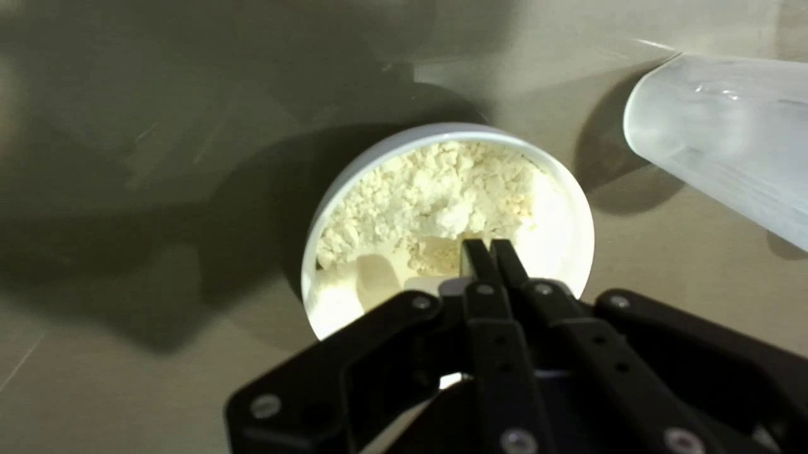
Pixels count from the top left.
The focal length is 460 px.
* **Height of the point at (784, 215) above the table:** 124 mm
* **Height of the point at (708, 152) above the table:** 77 mm
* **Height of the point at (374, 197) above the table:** 57 mm
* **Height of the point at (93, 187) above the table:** 0 mm
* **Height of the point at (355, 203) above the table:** 56 mm
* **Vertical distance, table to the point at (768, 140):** 106 mm
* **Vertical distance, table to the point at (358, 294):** 65 mm
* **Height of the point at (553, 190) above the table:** 66 mm
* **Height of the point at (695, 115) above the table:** 59 mm
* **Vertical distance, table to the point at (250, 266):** 0 mm
